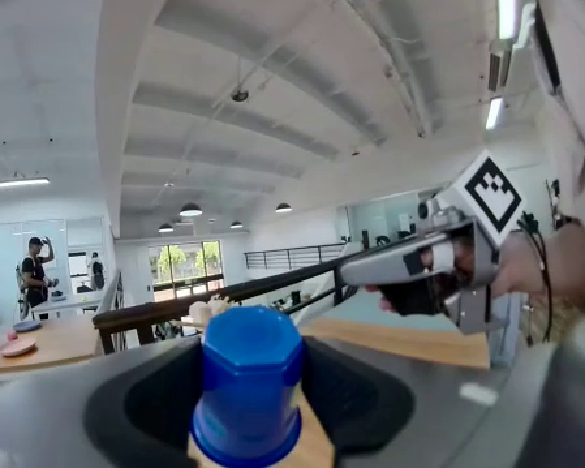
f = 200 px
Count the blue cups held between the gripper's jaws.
There is one blue cup between the jaws.

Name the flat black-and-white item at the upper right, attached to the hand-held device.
A square fiducial marker tag.

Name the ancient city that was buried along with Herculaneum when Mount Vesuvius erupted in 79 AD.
The city was Pompeii.

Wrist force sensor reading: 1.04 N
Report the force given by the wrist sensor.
1.04 N

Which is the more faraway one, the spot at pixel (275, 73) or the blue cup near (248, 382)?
The spot at pixel (275, 73).

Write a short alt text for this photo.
A gripper holds a blue cup in a bright, white-walled room with a high ceiling, while another hand-held gripper is visible on the right.

